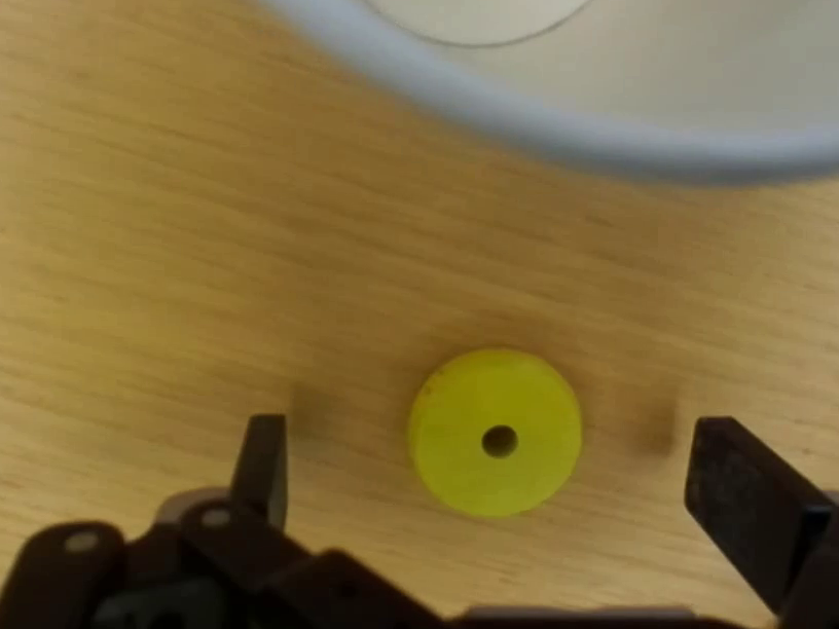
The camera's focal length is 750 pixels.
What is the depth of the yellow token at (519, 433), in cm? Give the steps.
Physical size ≈ 3.6 cm
Edges: (408, 433), (580, 433)
Size in pixels = 580 - 408 = 172 px
Depth = focal length * physical size / size in pixels = 750 * 3.6 / 172 = 15.7 cm
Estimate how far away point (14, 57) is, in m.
0.147
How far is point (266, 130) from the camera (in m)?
0.151
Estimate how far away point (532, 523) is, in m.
0.175
